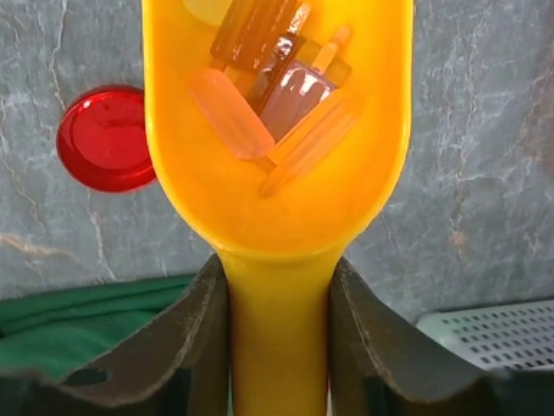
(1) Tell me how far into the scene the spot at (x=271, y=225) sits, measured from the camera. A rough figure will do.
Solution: 125 millimetres.
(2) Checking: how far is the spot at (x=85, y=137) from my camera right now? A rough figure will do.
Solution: Estimated at 316 millimetres.
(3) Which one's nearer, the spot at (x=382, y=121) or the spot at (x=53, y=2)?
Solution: The closer one is the spot at (x=382, y=121).
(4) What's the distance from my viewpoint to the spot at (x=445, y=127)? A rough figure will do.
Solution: The depth is 389 millimetres.
